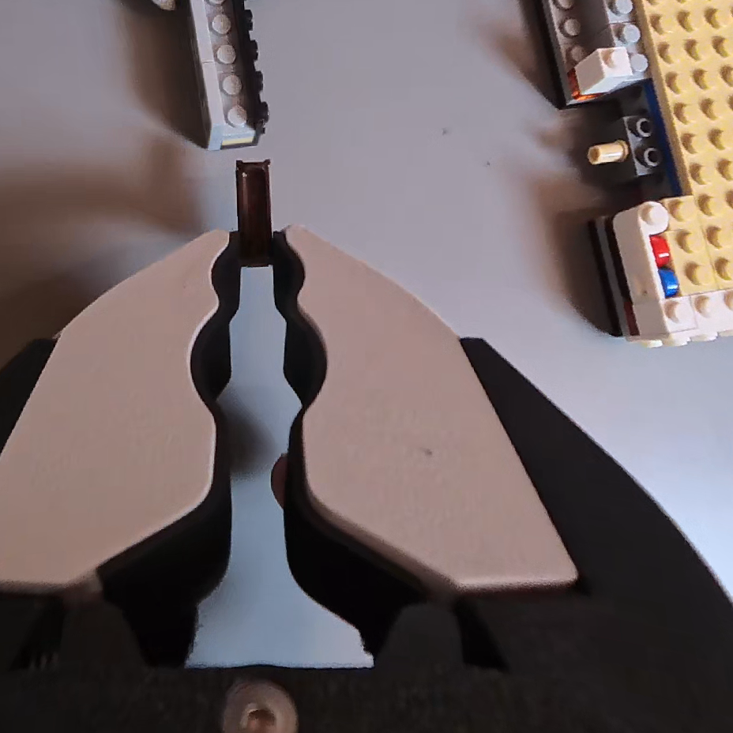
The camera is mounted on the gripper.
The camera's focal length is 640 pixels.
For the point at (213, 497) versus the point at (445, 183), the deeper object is the point at (445, 183).
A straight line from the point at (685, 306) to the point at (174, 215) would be 12.5 cm long.
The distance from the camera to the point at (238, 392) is 15.6 cm.
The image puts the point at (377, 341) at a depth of 9.7 cm.
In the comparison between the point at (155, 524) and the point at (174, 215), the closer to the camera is the point at (155, 524).
